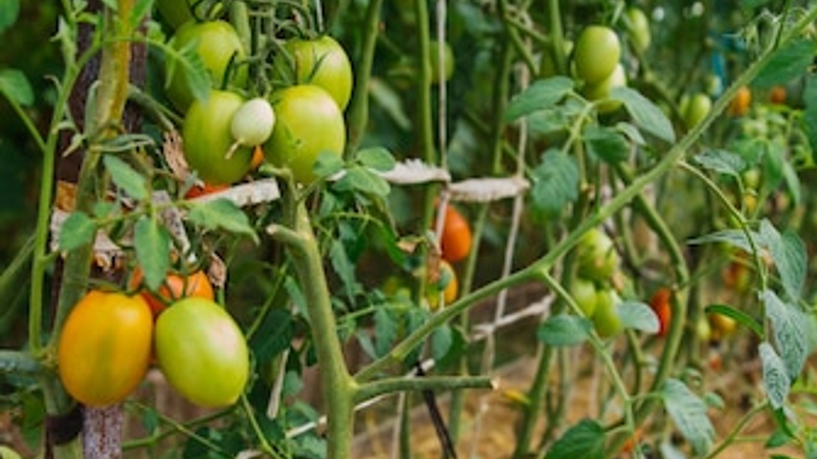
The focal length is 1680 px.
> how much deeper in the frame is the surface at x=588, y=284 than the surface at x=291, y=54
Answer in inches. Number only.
17.0
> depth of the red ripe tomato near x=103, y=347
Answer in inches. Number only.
34.2
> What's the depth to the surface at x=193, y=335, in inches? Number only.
34.0
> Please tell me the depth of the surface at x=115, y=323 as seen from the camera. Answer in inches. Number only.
34.2
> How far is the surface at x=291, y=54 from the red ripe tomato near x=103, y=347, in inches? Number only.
8.6
